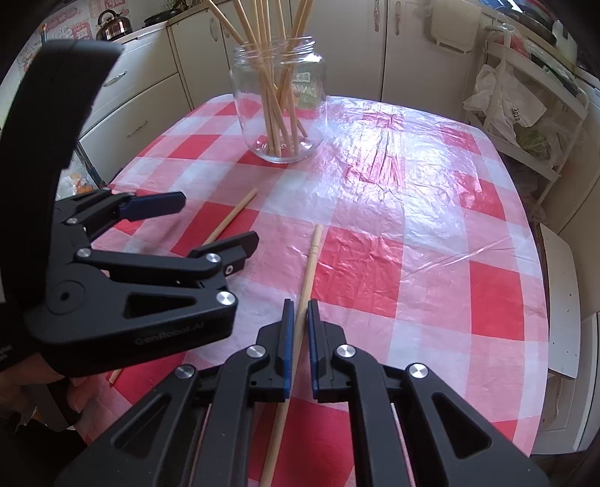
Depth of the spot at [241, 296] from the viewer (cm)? roughly 13.8 cm
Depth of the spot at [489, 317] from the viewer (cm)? roughly 11.2 cm
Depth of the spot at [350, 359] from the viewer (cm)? roughly 7.2 cm
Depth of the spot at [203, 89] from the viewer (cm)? roughly 99.1 cm
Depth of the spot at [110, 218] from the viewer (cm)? roughly 10.7 cm
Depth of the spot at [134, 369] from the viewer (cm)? roughly 10.9 cm
